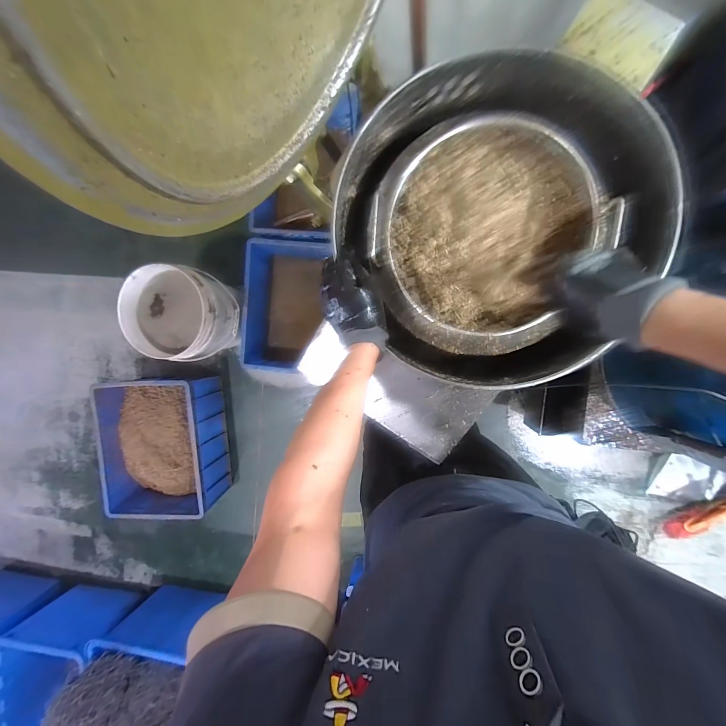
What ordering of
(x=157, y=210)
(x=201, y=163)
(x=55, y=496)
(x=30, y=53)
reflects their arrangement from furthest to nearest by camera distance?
1. (x=55, y=496)
2. (x=201, y=163)
3. (x=157, y=210)
4. (x=30, y=53)

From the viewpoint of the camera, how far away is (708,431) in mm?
632

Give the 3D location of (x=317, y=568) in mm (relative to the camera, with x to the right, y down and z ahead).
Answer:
(-36, 164, 256)

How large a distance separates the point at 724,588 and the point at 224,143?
6.673 feet

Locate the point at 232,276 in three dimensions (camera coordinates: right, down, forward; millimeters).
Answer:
(-506, -336, 1238)

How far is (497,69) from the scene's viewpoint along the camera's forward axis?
0.480m

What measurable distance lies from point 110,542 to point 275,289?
140.8 centimetres

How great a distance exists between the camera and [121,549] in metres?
1.496

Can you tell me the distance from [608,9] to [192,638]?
830mm

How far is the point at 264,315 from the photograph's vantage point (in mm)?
1334

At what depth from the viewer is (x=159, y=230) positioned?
9.58 inches

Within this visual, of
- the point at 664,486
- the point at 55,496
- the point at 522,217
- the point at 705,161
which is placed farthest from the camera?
the point at 55,496

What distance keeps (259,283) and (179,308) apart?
0.298 meters

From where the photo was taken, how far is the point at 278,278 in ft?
4.406

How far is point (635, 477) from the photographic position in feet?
4.032

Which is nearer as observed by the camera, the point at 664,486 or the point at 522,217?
the point at 522,217

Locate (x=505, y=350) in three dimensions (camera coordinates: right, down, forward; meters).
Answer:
(0.235, -0.020, 0.527)

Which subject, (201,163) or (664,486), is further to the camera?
(664,486)

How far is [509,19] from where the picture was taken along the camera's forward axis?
2.590 ft

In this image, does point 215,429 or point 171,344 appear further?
point 215,429

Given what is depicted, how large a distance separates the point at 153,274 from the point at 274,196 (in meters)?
0.524

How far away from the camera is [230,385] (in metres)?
1.398

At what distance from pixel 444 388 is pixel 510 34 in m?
0.959
